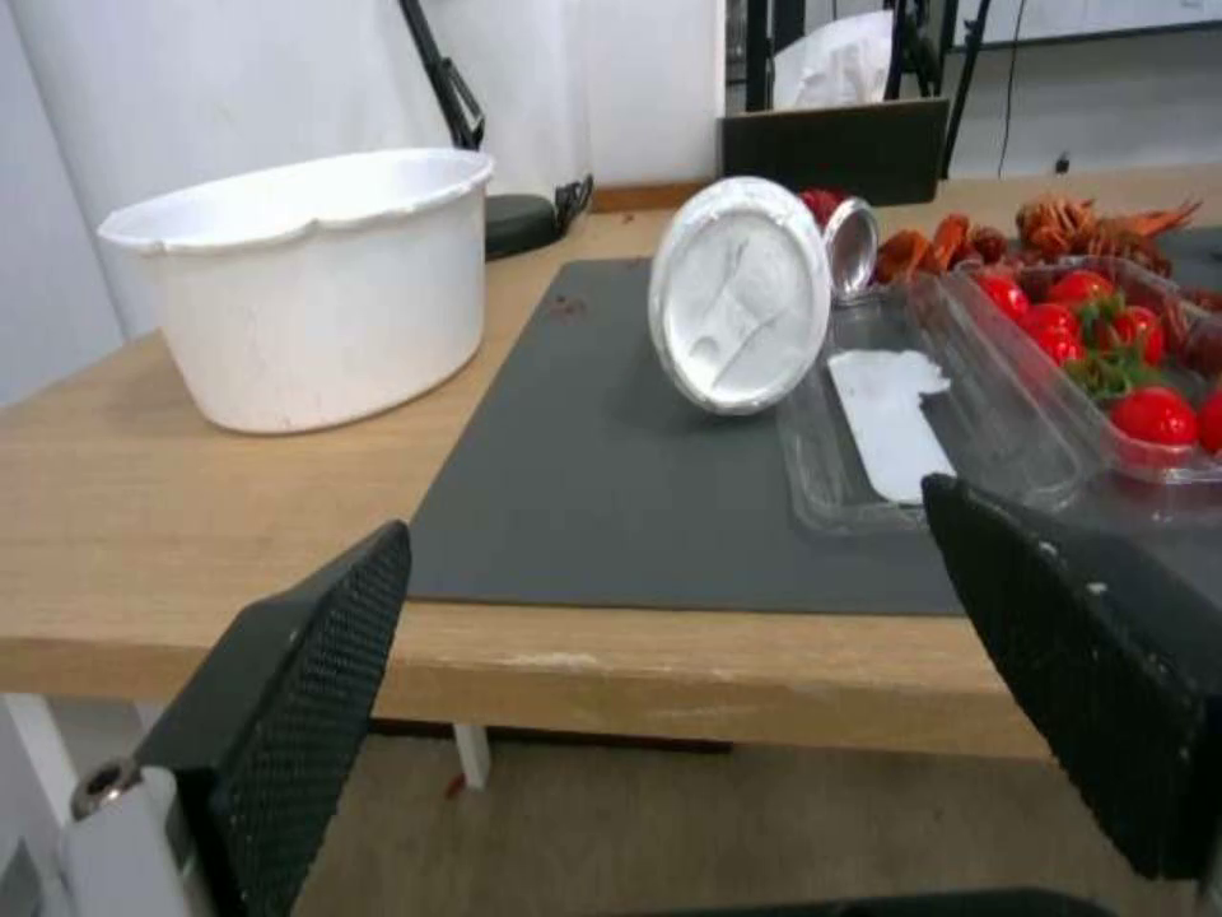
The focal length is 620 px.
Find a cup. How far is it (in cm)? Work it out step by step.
Location: (741, 296)
Edges: (647, 296), (831, 296)
Apparent span = 831 - 647 = 184 px
Actual span: about 8.7 cm
Distance = focal length * actual span / apparent span = 620 * 8.7 / 184 = 29.3 cm
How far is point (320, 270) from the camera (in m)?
0.32
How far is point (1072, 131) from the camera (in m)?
2.42
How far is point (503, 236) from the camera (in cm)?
62.6
